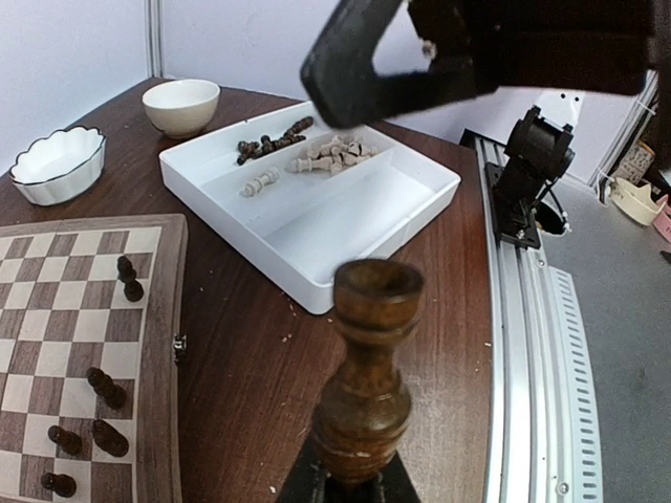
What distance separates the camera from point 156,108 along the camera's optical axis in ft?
1.301

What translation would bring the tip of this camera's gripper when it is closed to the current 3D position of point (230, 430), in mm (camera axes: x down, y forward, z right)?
(67, 131, -83)

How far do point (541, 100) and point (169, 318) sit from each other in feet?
1.524

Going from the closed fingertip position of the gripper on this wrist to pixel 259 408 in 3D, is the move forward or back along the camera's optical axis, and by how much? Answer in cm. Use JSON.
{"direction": "forward", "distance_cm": 14.7}

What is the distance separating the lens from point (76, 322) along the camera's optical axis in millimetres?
224

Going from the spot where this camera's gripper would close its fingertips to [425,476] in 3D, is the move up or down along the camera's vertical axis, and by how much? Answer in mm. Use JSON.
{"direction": "down", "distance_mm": 104}

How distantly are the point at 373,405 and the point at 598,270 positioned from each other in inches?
20.37

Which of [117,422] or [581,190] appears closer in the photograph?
[117,422]

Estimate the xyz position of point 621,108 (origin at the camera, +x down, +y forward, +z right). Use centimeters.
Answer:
(-29.8, 49.6, 53.5)

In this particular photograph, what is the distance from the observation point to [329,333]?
295 mm

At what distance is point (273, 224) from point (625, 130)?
679 millimetres

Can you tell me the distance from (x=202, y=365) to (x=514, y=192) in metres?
0.441

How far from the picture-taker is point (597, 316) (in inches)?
14.23

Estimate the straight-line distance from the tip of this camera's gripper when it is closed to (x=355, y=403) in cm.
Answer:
4.6

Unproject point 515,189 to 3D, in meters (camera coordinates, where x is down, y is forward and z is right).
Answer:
(-0.103, 0.451, 0.239)

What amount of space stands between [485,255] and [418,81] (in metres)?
0.364

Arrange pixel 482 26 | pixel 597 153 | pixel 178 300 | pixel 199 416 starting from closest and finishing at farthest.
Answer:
pixel 482 26 < pixel 199 416 < pixel 178 300 < pixel 597 153

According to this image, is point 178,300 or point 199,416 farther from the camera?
point 178,300

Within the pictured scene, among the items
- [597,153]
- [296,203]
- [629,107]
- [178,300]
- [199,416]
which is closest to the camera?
[199,416]

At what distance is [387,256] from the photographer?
36.2 cm

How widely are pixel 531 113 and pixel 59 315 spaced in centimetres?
54.3

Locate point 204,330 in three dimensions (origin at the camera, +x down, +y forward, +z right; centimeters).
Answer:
(5.7, 27.4, -11.7)

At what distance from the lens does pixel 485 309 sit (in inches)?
13.50

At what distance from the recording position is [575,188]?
59.4 centimetres

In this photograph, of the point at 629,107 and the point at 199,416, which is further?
the point at 629,107

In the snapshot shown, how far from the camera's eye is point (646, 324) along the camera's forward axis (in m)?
0.370

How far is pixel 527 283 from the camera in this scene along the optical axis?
37.7 cm
